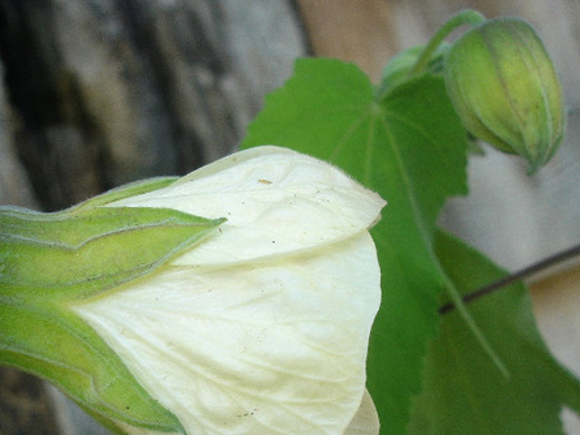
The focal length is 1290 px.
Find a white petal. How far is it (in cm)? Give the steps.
Position in the image: (249, 356)
Endpoints: (137, 377), (369, 330)
Apparent size = √((369 - 137)² + (377 - 330)²) = 237 px
Physical size ≈ 2.5 cm
Depth = focal length × physical size / apparent size = 1290 × 2.5 / 237 = 13.6 cm
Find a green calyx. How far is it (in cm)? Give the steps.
Position in the image: (61, 276)
Endpoints: (33, 373), (121, 188)
Apparent size = √((121 - 33)² + (373 - 188)²) = 205 px
Physical size ≈ 2.3 cm
Depth = focal length × physical size / apparent size = 1290 × 2.3 / 205 = 14.5 cm
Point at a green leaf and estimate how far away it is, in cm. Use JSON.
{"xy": [403, 238], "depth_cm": 17.3}
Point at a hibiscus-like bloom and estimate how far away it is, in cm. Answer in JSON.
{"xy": [224, 327], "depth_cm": 13.5}
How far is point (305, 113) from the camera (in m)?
0.184
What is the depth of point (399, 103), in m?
0.185
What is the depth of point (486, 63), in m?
0.177
